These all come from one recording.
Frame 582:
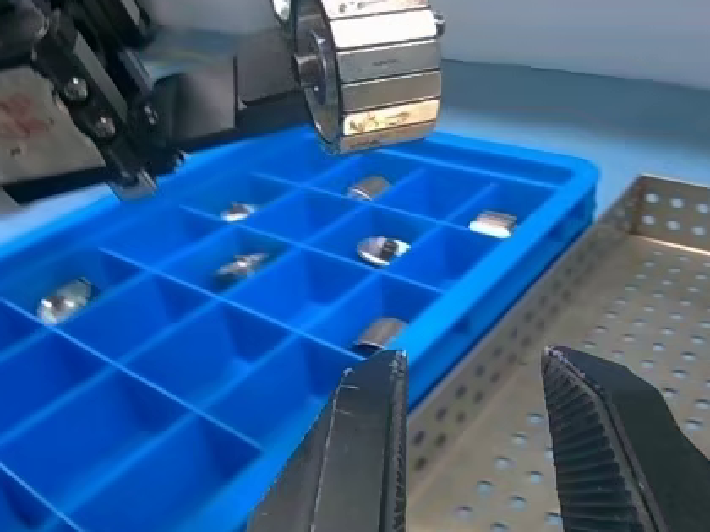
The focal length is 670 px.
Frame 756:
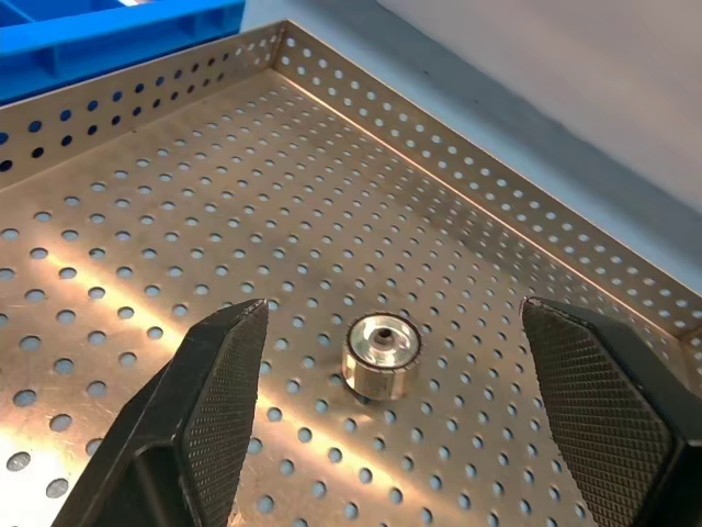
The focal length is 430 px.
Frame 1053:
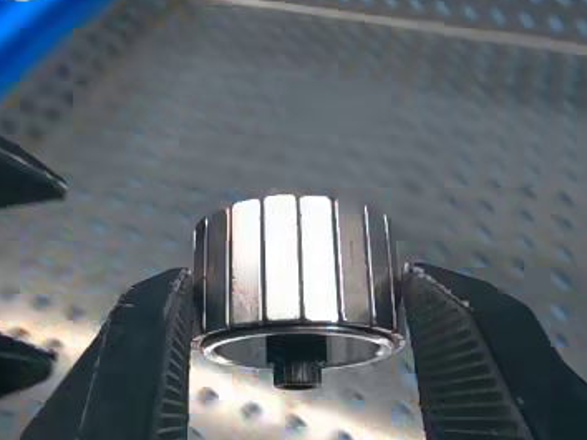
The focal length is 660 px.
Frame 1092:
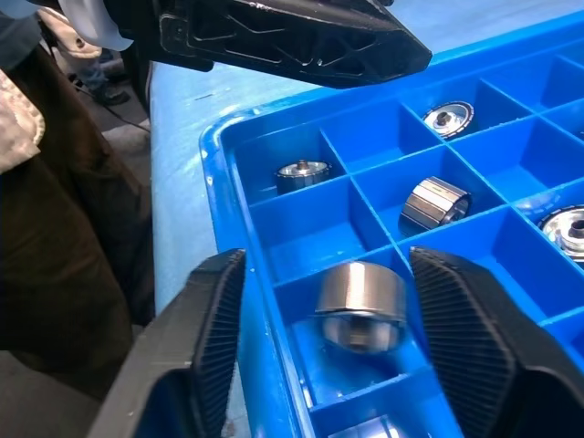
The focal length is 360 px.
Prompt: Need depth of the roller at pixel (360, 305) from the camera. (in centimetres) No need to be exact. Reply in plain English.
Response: Looking through the camera, the roller at pixel (360, 305) is about 13 centimetres away.

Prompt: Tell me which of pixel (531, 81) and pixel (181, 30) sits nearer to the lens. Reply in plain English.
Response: Between pixel (181, 30) and pixel (531, 81), the nearer to the camera turns out to be pixel (181, 30).

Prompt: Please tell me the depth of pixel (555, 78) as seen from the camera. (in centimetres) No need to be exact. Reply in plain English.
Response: The estimated depth of pixel (555, 78) from the camera is 24 centimetres.

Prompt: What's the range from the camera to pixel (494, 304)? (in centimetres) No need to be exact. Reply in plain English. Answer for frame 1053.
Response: The scene depth at pixel (494, 304) is 8 centimetres.

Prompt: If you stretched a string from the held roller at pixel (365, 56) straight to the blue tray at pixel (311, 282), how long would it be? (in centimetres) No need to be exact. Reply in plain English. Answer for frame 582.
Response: Going straight from the held roller at pixel (365, 56) to the blue tray at pixel (311, 282) covers 25 centimetres.

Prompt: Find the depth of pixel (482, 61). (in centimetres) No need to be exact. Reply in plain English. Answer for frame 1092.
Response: Pixel (482, 61) lies at roughly 23 centimetres from the camera.

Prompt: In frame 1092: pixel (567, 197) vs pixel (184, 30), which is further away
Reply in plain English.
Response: Comparing how far pixel (567, 197) and pixel (184, 30) are from the camera, the farther is pixel (567, 197).

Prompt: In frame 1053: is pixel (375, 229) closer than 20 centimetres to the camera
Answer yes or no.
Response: yes

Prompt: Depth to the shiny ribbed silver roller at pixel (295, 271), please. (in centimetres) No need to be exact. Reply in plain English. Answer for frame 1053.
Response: The shiny ribbed silver roller at pixel (295, 271) is at a depth of 10 centimetres.

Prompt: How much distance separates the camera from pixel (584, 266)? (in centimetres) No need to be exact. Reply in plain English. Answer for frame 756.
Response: The camera sees pixel (584, 266) at a depth of 36 centimetres.

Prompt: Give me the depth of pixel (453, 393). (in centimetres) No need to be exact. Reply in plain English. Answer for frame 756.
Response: The distance from the camera to pixel (453, 393) is 23 centimetres.

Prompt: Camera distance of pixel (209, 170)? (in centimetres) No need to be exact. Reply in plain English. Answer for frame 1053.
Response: The distance from the camera to pixel (209, 170) is 31 centimetres.

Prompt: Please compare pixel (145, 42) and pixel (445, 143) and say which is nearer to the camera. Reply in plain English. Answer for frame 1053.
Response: Between pixel (445, 143) and pixel (145, 42), the nearer to the camera turns out to be pixel (445, 143).

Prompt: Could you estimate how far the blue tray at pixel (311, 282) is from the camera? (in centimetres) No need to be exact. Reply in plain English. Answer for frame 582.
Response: The blue tray at pixel (311, 282) appears at a camera distance of 38 centimetres.

